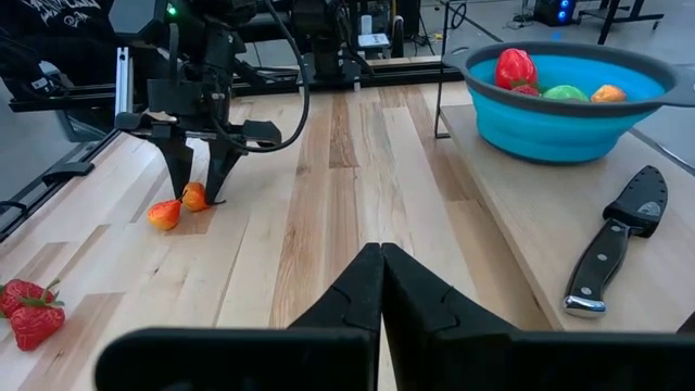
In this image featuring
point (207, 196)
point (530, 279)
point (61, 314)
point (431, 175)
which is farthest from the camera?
point (431, 175)

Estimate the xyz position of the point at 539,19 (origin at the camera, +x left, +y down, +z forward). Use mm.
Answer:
(-2156, -2014, 3956)

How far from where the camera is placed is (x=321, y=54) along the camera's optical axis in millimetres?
664

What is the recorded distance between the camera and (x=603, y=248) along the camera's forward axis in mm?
254

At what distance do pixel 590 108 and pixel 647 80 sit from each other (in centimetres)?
13.3

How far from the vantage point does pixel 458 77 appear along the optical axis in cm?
69.2

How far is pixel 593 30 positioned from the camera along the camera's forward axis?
3502 millimetres

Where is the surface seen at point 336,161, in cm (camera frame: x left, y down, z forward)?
(1.6, -4.9, 48.3)

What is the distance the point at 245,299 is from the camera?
1.017 ft

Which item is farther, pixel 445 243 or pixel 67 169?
pixel 67 169

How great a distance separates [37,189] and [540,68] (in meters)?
0.676

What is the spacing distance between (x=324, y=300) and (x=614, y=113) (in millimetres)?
325

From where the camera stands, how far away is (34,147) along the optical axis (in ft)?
7.630

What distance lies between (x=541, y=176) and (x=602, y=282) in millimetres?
137

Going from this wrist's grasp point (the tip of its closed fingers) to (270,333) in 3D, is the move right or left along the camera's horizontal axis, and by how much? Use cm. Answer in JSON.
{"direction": "left", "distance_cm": 1.8}

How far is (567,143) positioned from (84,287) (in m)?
0.474

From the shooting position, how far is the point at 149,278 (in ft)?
1.102

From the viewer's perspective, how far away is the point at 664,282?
0.239 m

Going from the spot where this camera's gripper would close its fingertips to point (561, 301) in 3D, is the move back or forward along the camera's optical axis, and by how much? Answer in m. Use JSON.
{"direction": "forward", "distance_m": 0.125}

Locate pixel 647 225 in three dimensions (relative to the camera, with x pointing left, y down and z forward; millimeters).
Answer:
(-229, 21, 268)

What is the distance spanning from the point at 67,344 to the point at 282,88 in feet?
1.777

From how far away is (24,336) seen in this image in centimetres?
27.5

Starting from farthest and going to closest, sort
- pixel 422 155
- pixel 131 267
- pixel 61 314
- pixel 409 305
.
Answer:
pixel 422 155
pixel 131 267
pixel 61 314
pixel 409 305

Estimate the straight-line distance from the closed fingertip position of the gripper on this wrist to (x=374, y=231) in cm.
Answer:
25.9

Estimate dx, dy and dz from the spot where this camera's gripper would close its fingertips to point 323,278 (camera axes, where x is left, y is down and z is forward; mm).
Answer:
(33, 55, 213)

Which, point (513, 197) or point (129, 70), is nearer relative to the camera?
point (513, 197)

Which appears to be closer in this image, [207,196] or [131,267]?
[131,267]
